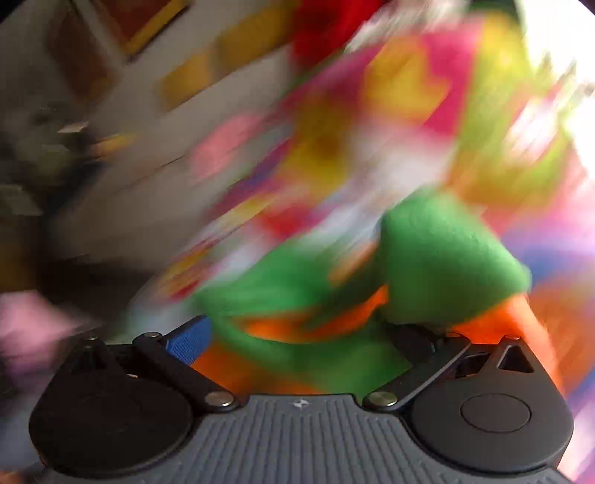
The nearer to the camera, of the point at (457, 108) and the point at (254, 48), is the point at (457, 108).
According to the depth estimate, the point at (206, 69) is 1223 mm from the camera.
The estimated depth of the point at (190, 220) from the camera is 840 mm.
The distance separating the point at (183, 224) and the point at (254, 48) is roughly 879 mm.
